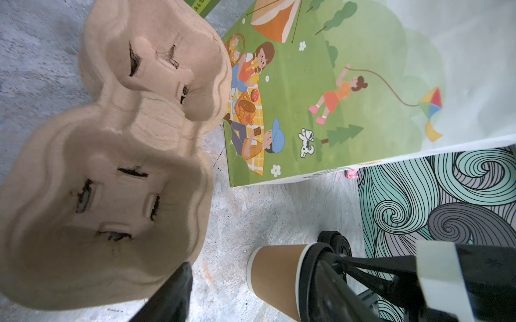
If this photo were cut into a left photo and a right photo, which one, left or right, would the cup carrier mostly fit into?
left
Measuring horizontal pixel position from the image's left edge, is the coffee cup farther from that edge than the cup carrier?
yes
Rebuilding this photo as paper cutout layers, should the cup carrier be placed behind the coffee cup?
no
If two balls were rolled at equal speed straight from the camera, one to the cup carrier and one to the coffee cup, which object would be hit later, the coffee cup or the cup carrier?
the coffee cup
